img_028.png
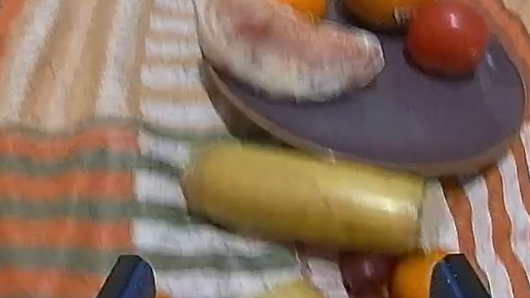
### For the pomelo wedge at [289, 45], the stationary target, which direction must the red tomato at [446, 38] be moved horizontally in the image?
Left.

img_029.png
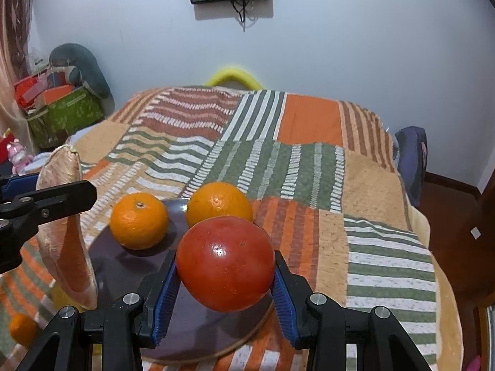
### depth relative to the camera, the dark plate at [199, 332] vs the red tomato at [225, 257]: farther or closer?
Farther.

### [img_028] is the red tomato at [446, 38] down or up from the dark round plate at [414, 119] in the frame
Up.

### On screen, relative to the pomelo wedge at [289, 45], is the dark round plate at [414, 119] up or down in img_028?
Down.

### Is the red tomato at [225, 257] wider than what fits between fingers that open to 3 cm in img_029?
Yep.

